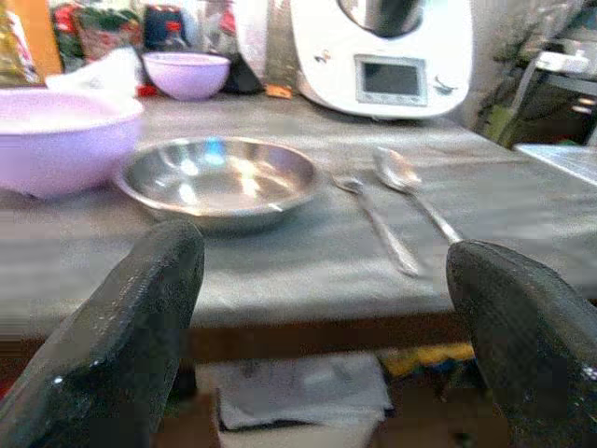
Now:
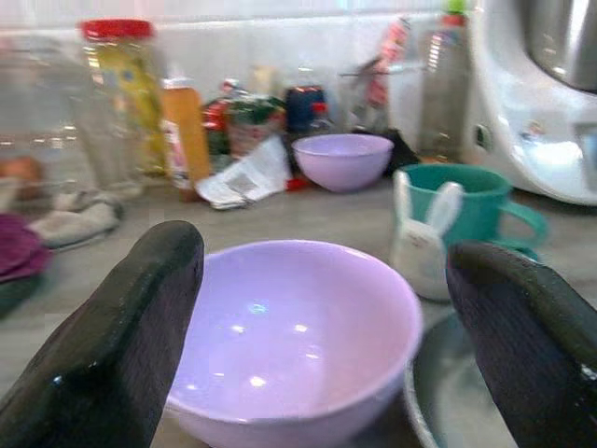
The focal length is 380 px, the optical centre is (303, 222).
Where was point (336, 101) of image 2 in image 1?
[194, 25]
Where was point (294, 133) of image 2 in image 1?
[152, 48]
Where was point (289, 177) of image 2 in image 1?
[141, 85]
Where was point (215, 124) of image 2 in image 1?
[66, 26]
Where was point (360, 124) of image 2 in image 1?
[213, 48]
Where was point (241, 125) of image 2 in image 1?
[91, 30]
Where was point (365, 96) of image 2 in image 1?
[218, 23]
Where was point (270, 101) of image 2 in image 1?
[123, 12]
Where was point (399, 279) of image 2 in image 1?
[139, 107]
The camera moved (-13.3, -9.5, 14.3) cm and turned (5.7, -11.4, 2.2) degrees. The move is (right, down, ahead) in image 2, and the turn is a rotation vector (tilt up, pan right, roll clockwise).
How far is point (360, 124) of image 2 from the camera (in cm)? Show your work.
Same point in image 1: (213, 48)
Lens distortion: small
Without the rotation = (213, 48) rotated by (-5.7, 11.4, -2.2) degrees = (287, 98)
Disparity in x = 287 - 360 = -73 px
Pixels from centre = 287 - 303 = -16 px
Depth = (focal length * move right - pixels from centre * move ahead) / disparity = (380 * (-13.3) - (-16) * 14.3) / (-73) = (-5054 - (-228.8)) / (-73) = -4825.2 / (-73) = 66.1 cm
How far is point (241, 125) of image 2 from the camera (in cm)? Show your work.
Same point in image 1: (91, 30)
Lens distortion: small
Without the rotation = (91, 30) rotated by (-5.7, 11.4, -2.2) degrees = (182, 95)
Disparity in x = 182 - 241 = -59 px
Pixels from centre = 182 - 303 = -121 px
Depth = (focal length * move right - pixels from centre * move ahead) / disparity = (380 * (-13.3) - (-121) * 14.3) / (-59) = (-5054 - (-1730.3)) / (-59) = -3323.7 / (-59) = 56.3 cm
